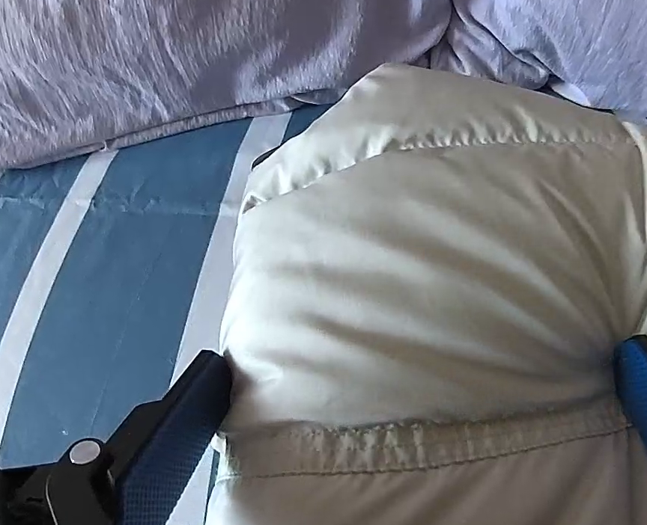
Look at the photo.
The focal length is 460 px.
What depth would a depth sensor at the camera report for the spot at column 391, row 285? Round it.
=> That's 0.11 m.
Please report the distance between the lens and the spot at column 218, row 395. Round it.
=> The camera is 0.11 m from the spot at column 218, row 395.
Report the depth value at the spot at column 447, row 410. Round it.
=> Maybe 0.10 m.
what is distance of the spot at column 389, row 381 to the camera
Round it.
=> The depth is 0.10 m.
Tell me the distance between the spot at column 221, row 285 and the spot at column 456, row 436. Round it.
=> They're about 0.16 m apart.
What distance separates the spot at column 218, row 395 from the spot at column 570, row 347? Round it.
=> I get 0.09 m.
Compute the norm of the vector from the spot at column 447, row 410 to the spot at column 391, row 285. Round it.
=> It comes to 0.03 m.
